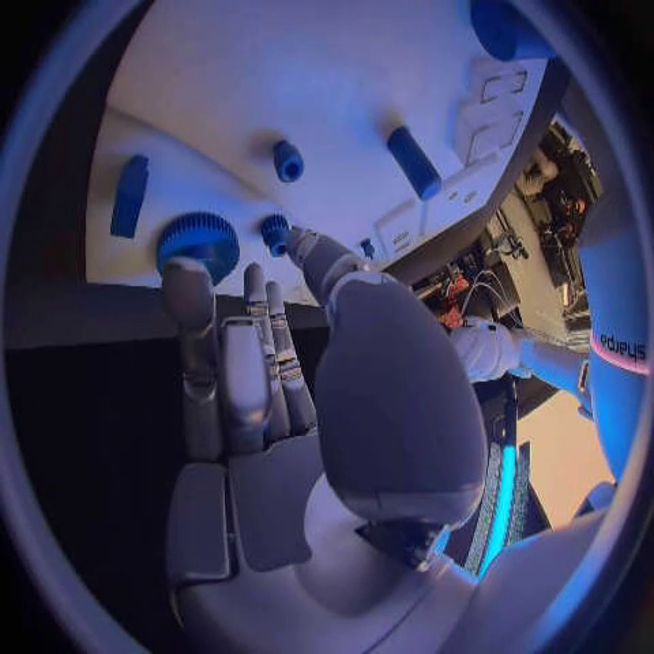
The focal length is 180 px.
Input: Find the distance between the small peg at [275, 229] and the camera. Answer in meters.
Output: Maybe 0.127 meters.
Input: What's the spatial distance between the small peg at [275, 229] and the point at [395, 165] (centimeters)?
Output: I get 10.2 centimeters.
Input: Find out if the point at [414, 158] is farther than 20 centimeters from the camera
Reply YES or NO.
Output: NO.
